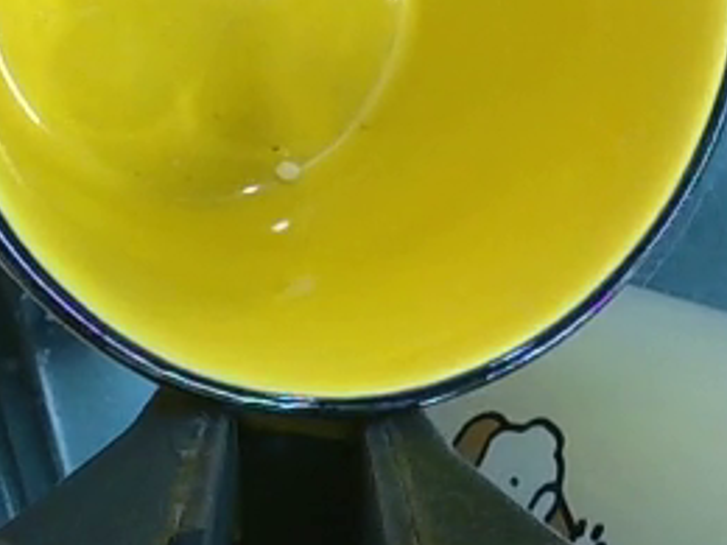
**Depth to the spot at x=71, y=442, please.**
Estimated at 7.4 inches.

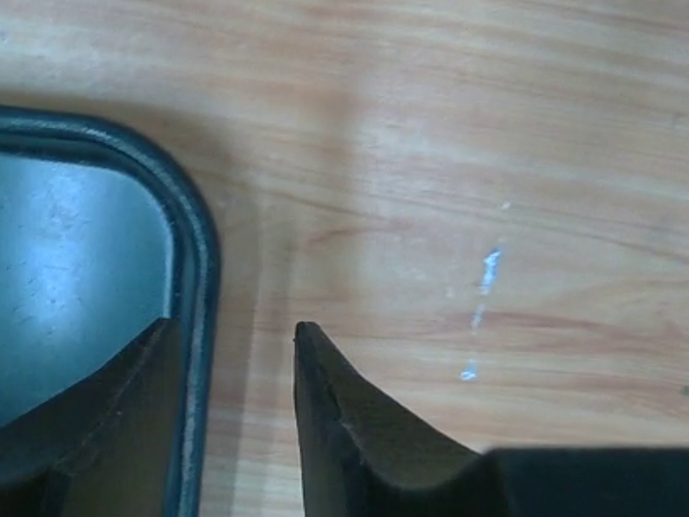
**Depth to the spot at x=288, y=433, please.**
Estimated at 8.0 inches.

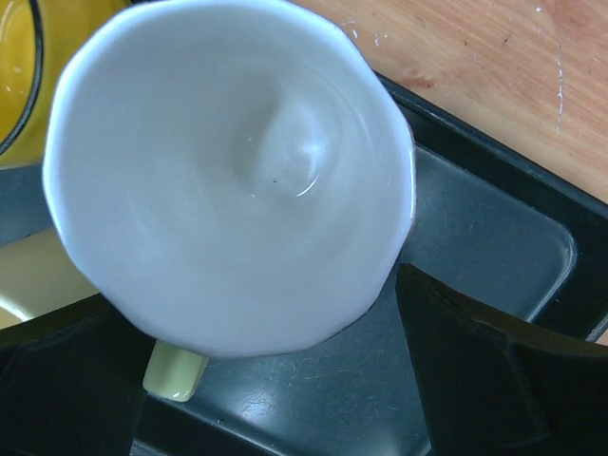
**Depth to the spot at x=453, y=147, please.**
Estimated at 6.8 inches.

